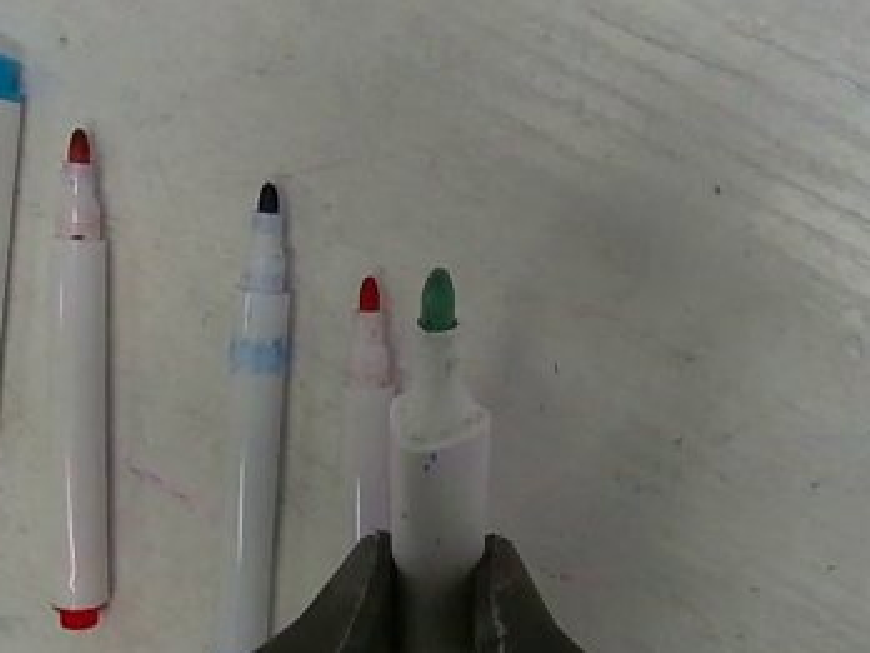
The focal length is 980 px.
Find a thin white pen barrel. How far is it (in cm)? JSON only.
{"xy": [76, 261], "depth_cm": 16.4}
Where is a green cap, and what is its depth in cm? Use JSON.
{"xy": [438, 306], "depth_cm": 14.6}
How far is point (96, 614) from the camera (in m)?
0.182
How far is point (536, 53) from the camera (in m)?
0.149
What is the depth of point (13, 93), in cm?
16.1
